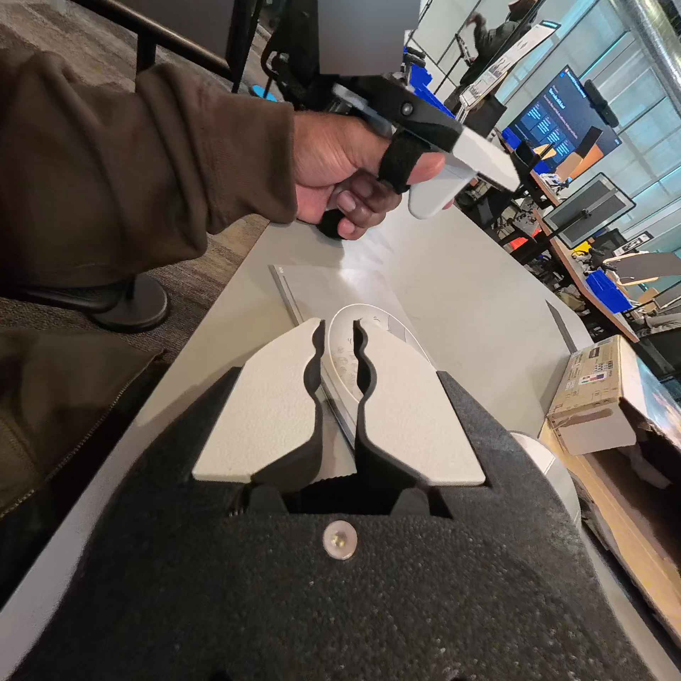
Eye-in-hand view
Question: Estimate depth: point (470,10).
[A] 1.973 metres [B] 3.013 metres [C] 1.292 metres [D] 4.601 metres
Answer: D

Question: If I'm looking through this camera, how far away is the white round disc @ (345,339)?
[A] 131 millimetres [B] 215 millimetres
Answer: B

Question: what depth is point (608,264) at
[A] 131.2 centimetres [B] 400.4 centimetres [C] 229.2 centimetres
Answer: C

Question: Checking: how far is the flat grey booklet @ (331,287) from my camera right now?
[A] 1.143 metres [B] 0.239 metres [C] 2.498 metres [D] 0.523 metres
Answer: B

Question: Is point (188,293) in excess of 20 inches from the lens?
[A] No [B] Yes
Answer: B

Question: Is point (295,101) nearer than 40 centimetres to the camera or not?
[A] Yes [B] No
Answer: A

